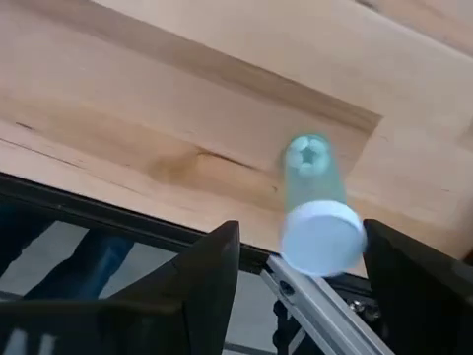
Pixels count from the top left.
Q: Robot gripper question: is the teal bottle more than 1.5 cm from the fingertips in a straight line?
[A] Yes
[B] No
A: A
Q: Compared with the teal bottle, is the white cap at pixel (x=322, y=237) down or up in the picture?
[A] up
[B] down
A: B
